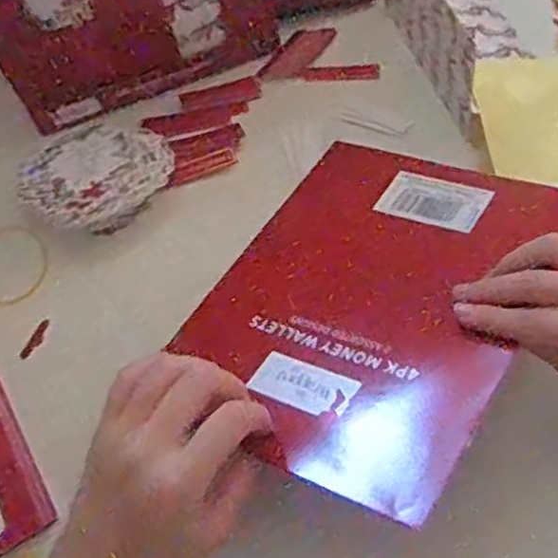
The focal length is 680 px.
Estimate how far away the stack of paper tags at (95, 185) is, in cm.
47.6
